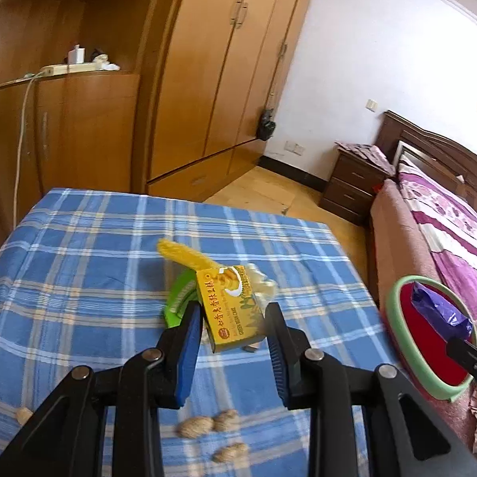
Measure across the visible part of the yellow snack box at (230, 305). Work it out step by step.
True size ≈ 2.5 cm
Opposite edges: (205, 311), (255, 300)
Apparent size = √((255 - 205)² + (311 - 300)²) = 51 px
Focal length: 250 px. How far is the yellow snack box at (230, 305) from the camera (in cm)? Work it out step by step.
Distance from the camera = focal length · true size / apparent size = 250 · 2.5 / 51 = 12.3 cm
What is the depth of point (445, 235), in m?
0.917
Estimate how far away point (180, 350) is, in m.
0.078
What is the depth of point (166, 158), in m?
0.911
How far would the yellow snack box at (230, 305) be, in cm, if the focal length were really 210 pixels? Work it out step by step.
Distance from the camera = focal length · true size / apparent size = 210 · 2.5 / 51 = 10.3 cm
